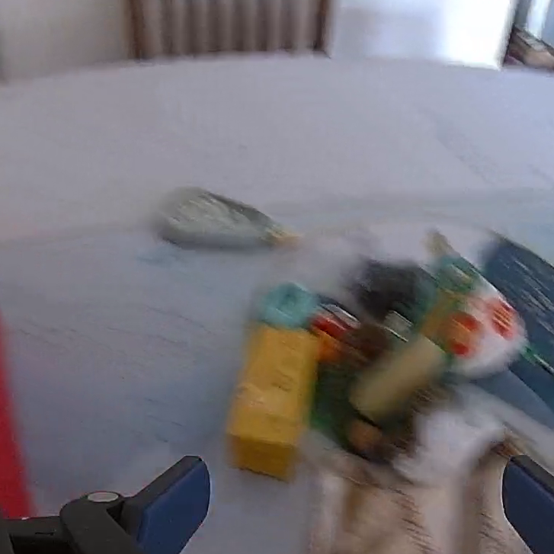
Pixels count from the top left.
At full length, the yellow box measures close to 74 millimeters.
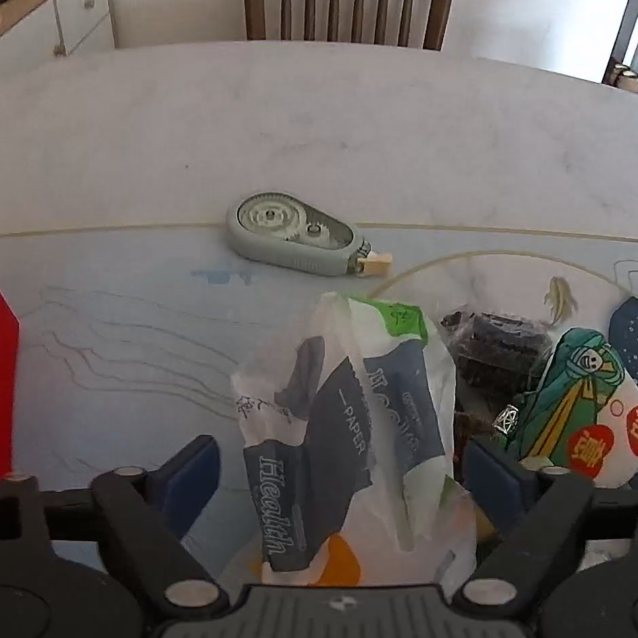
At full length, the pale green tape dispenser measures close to 82 millimeters.
